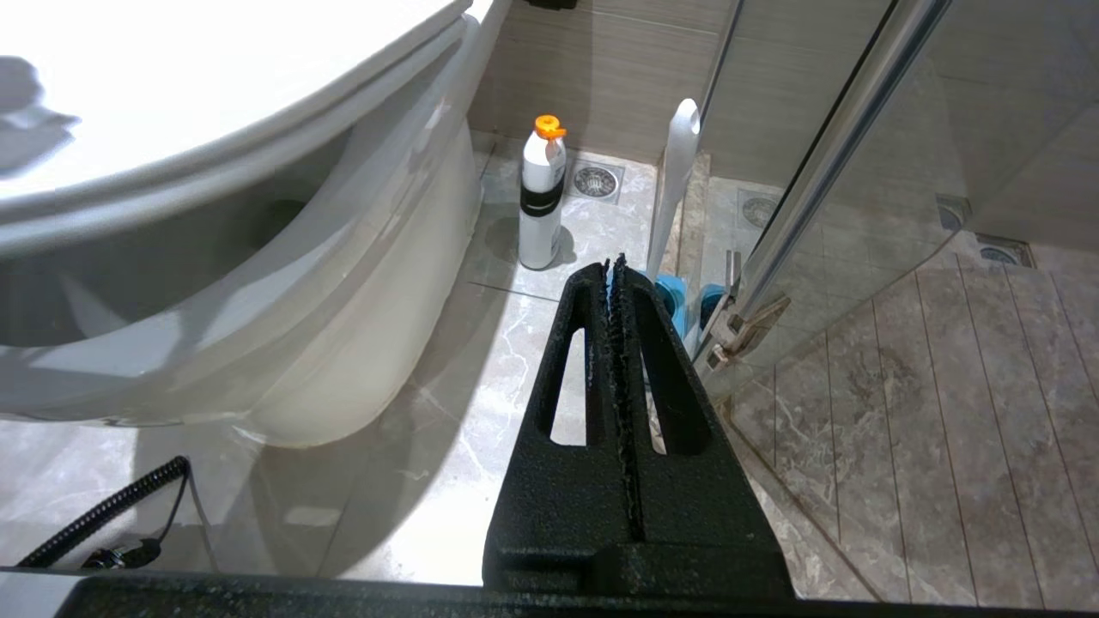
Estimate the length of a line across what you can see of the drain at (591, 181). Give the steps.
Physical size ≈ 7.4 cm
Edge pixels: (573, 181), (617, 181)
Size in the image = 617 − 573 = 44 px
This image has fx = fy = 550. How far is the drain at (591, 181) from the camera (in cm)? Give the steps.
Distance = focal length × physical size ÷ size in the image = 550 × 7.4 ÷ 44 = 92.5 cm
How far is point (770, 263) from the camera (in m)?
0.386
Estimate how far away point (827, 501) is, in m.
0.613
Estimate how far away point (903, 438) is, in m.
0.656
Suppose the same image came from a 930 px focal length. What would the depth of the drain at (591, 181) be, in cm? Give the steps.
Distance = focal length × physical size ÷ size in the image = 930 × 7.4 ÷ 44 = 156.4 cm
